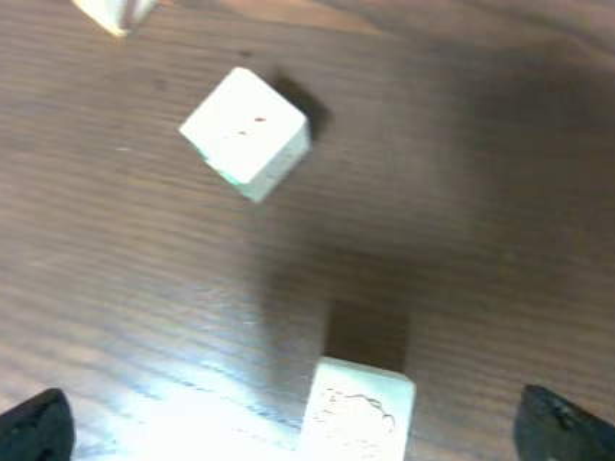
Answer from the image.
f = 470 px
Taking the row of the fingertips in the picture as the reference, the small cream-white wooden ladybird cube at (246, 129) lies above it.
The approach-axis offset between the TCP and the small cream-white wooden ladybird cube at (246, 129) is 8.9 cm.
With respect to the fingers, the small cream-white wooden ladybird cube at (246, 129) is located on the left.
